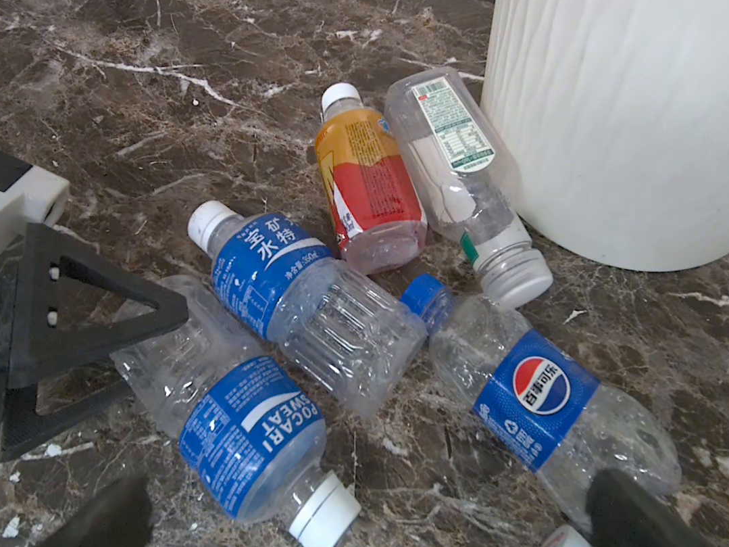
If the white cap near x=332, y=507 stays put and the blue label near x=534, y=397 is nudged sideways toward it, is the blue label near x=534, y=397 nudged left or right?
Left.
Should a hand pushing the blue label near x=534, y=397 toward the gripper rest on its right side, camera's view?
Yes.
If a reach ended at the white cap near x=332, y=507 instead of the white-green label near x=467, y=149, which way must the arm go to fix it, left or right?
Right.
